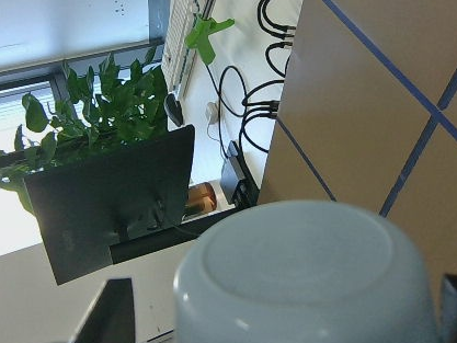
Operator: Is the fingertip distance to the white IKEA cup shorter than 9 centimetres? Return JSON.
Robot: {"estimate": true}
